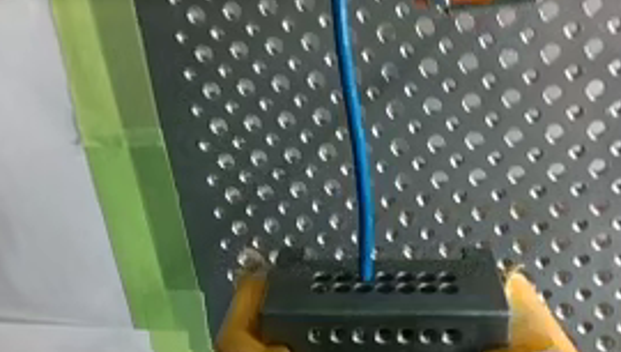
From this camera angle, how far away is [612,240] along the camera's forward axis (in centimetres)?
34.8

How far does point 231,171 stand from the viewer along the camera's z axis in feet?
1.304

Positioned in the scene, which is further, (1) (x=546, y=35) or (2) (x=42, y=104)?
(2) (x=42, y=104)

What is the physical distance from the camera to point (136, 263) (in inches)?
17.06

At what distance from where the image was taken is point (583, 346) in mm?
369

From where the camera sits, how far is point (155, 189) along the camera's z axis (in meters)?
0.414

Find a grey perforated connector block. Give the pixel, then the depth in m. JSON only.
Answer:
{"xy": [382, 295], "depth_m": 0.117}

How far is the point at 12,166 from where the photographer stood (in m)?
0.438

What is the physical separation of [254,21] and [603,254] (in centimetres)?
22.0

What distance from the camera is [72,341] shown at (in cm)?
46.7

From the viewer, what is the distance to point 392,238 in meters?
0.384

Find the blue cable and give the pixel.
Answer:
(353,116)

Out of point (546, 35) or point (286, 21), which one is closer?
point (546, 35)

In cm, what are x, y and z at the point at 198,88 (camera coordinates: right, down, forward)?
(-6.1, -4.8, 38.9)

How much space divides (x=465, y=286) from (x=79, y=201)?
0.355 metres

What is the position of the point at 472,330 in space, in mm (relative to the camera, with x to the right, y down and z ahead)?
(27, 25, 111)

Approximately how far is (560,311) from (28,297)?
13.14 inches
